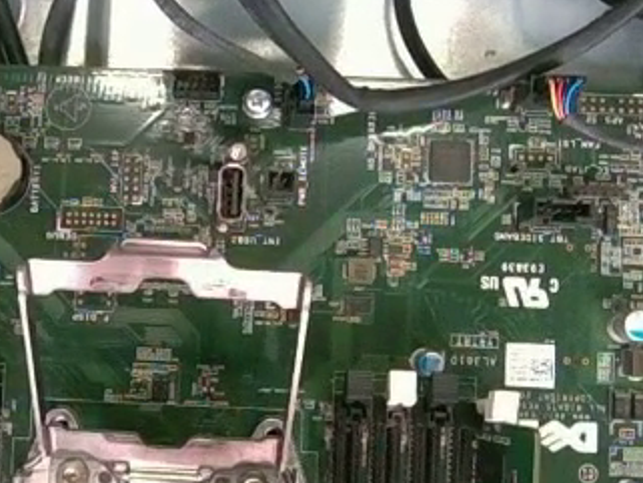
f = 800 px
From the viewpoint of this photo, the point at (95, 321) is 202 mm away.
The camera is separated from the point at (555, 25) by 245 mm.
The vector from the point at (371, 341) to the point at (283, 409) has a length of 29 mm.
In this image, the depth of the point at (283, 409) is roughly 206 mm.
The photo places the point at (603, 383) at a depth of 218 mm.
From the point at (451, 447) to the point at (603, 383) it is 45 mm.
